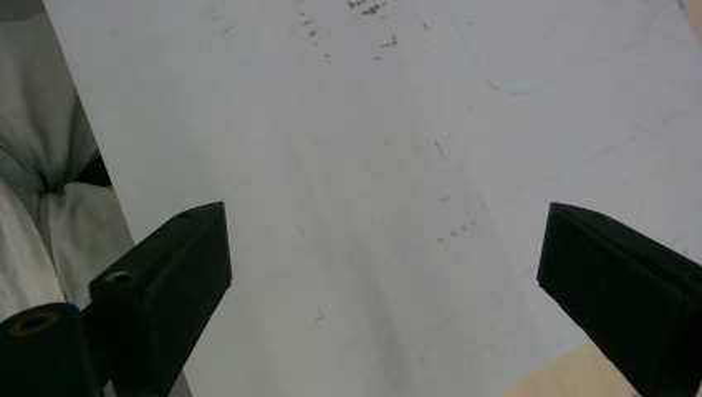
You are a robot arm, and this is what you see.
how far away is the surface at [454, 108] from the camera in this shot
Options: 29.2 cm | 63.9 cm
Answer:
29.2 cm
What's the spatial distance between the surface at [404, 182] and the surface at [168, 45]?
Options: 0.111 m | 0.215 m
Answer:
0.215 m
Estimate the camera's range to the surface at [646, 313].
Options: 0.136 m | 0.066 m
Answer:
0.066 m
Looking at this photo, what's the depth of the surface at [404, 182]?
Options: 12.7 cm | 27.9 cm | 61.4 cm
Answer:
27.9 cm
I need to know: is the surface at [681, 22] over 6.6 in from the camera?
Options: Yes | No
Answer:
Yes
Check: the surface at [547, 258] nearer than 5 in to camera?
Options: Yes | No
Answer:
Yes
